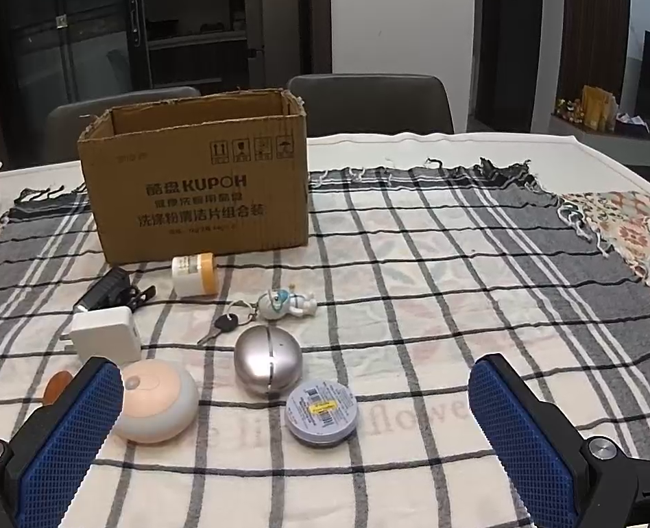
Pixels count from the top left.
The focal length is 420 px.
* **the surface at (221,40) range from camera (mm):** 2962
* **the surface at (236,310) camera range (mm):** 385
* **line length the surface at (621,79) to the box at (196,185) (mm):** 3320
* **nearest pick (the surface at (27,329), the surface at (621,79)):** surface at (27,329)
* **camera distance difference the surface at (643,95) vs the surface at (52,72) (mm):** 953
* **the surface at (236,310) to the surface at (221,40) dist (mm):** 3239
